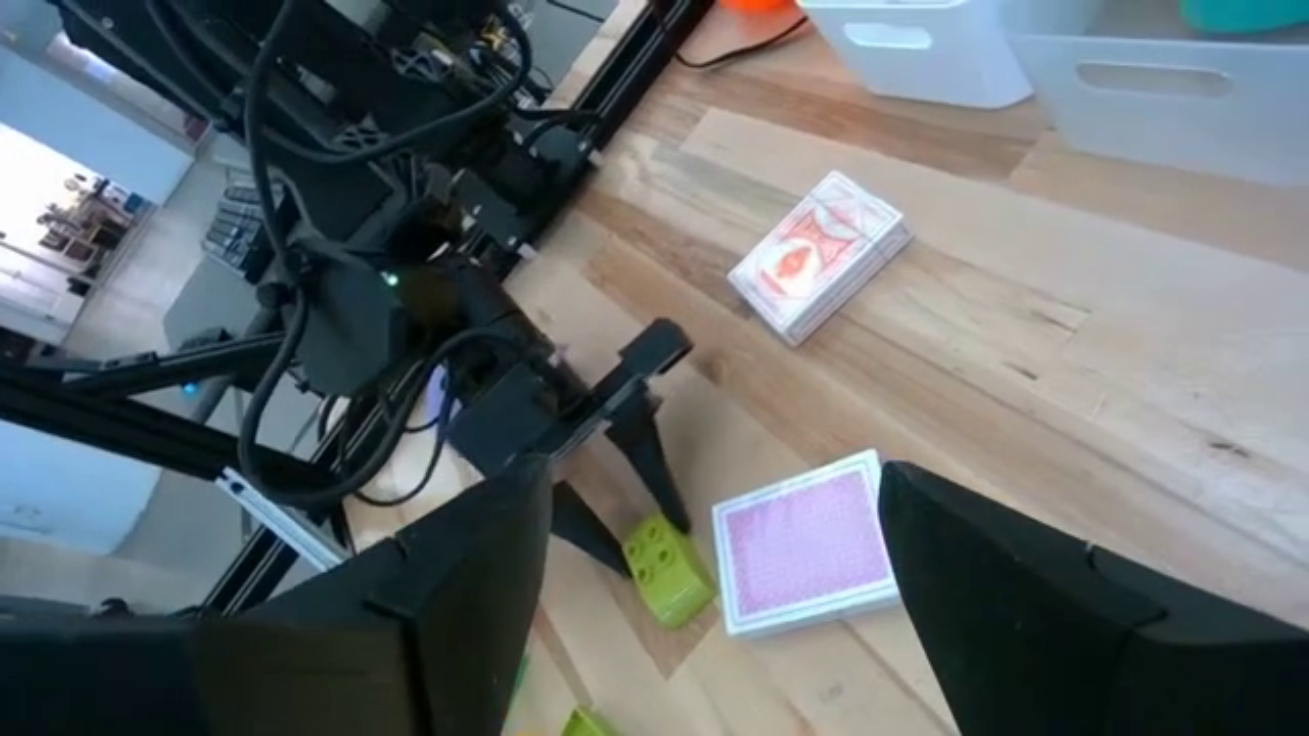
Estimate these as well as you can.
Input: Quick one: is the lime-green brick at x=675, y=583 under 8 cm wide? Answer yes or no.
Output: Yes.
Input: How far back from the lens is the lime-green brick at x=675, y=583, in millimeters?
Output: 349 mm.
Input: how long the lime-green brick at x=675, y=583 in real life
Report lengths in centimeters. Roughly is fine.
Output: 6 cm.
